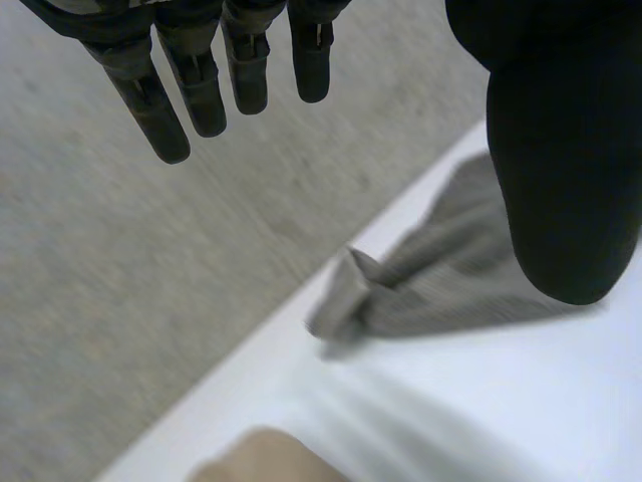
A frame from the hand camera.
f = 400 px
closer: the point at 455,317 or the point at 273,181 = point at 455,317
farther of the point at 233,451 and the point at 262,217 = point at 262,217
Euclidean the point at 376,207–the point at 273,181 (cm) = 21.1
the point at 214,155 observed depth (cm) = 64.4
